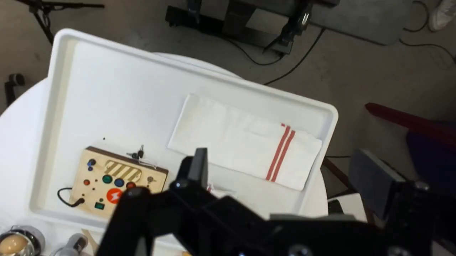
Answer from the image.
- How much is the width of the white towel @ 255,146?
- 14.1 cm.
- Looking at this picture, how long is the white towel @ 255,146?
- 34.4 cm.
